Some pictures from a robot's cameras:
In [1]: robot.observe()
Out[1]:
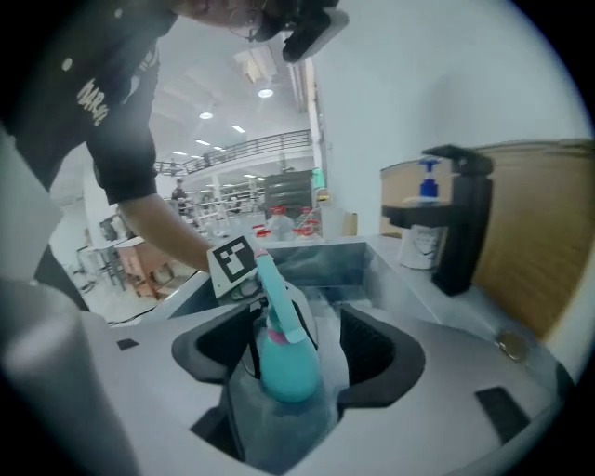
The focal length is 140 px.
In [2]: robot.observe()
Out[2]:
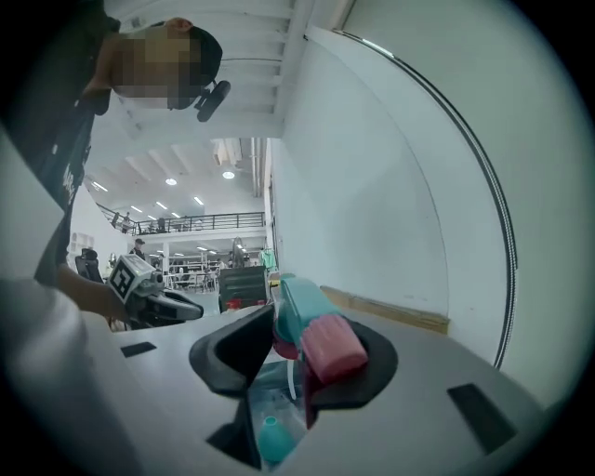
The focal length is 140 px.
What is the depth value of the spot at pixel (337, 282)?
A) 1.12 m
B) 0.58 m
B)
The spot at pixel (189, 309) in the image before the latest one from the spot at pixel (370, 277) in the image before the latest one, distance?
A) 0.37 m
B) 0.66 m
A)
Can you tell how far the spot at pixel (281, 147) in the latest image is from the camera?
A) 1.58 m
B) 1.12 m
A)
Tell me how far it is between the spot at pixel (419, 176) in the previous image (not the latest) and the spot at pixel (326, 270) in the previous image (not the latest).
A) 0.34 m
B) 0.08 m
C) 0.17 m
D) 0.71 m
A)
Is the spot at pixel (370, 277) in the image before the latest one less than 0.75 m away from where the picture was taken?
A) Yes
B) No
A)
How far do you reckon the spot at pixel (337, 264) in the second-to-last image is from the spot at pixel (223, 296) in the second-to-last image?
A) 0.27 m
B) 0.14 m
A)
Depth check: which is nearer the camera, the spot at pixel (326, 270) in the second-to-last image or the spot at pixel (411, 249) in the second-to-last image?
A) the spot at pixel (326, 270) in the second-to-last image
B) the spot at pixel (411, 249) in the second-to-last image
B)
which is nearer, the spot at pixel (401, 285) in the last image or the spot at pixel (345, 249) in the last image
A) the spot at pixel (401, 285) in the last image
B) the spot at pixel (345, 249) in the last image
A)
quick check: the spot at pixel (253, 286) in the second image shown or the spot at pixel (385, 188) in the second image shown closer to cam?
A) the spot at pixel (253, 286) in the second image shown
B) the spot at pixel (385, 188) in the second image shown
B)
